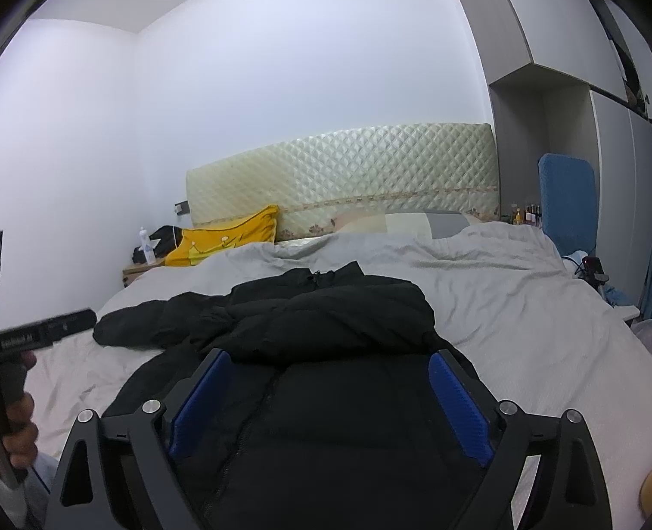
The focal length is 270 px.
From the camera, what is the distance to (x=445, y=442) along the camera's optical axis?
20.4cm

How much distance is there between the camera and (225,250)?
0.906m

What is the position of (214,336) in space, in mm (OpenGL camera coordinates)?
(-191, -120, -412)

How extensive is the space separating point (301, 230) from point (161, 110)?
50.44 inches

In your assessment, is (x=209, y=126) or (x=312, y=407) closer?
(x=312, y=407)

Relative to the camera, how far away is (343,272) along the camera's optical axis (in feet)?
2.123

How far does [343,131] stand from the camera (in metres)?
1.152

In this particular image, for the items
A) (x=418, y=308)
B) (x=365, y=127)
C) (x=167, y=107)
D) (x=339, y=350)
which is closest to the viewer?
(x=339, y=350)

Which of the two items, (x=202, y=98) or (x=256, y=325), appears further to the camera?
(x=202, y=98)

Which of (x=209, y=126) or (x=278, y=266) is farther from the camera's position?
(x=209, y=126)

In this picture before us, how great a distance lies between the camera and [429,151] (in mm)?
1079

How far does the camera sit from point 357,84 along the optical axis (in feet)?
3.594

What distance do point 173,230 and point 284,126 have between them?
91.8 cm

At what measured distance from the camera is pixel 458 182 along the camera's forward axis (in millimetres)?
1095

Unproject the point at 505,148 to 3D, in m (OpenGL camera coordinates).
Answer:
(0.885, 0.594, -1.000)

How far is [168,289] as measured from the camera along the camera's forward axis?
0.825 metres

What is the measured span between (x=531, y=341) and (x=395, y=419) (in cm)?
31.6

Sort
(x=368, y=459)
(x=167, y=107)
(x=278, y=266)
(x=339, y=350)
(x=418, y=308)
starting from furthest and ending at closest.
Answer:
(x=167, y=107), (x=278, y=266), (x=418, y=308), (x=339, y=350), (x=368, y=459)

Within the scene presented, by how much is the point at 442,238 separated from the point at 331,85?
932mm

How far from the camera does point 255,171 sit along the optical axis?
1.269m

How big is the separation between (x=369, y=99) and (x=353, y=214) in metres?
0.601

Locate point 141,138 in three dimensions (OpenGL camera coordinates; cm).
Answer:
(-127.9, 89.5, -135.7)

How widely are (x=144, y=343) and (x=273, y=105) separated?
1.246 metres
